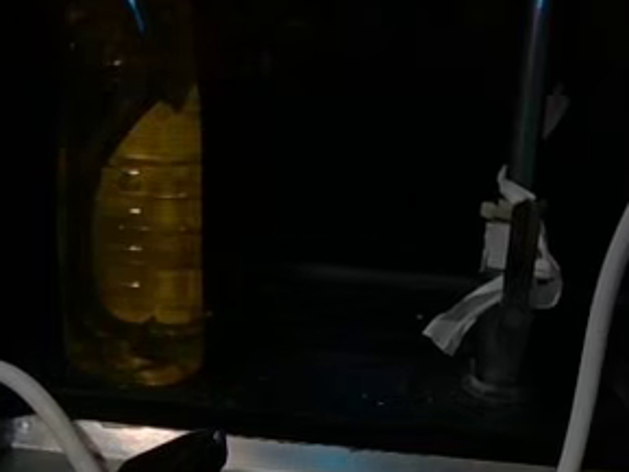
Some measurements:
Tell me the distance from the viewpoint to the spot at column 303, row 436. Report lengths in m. 0.444 meters
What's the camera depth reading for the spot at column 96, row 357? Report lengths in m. 0.488 meters
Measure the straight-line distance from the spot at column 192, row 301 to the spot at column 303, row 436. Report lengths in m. 0.094 meters
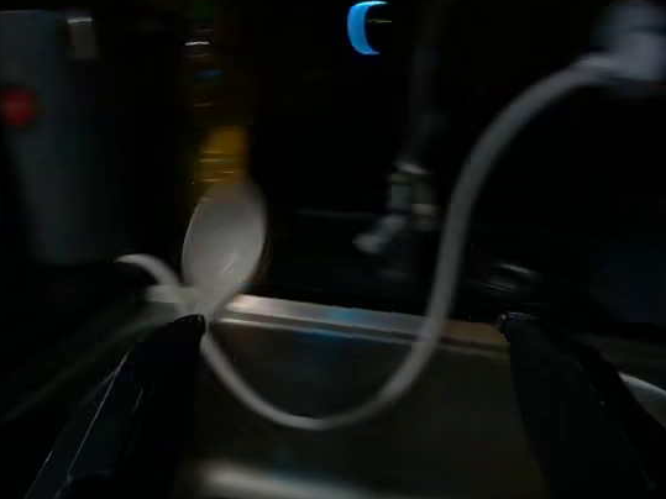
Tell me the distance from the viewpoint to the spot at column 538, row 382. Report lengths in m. 0.093 meters
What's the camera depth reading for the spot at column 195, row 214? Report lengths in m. 0.518 meters
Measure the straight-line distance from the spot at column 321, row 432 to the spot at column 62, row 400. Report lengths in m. 0.235 meters
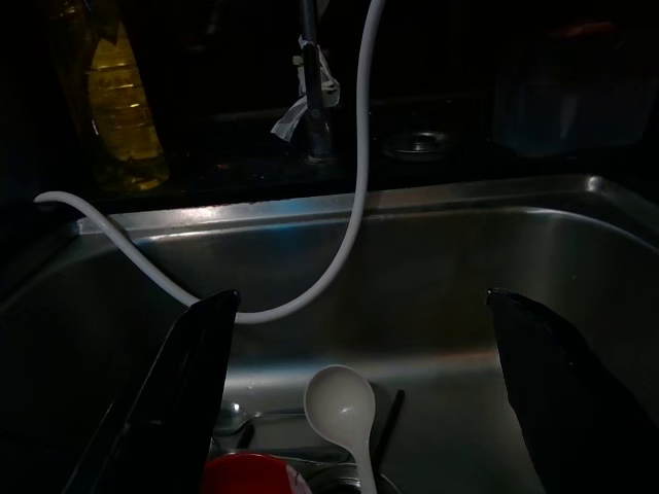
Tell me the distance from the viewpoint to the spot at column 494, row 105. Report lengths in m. 0.430 meters
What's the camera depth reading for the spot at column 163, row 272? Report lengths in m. 0.406 meters
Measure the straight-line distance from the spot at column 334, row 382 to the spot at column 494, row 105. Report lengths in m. 0.327 meters
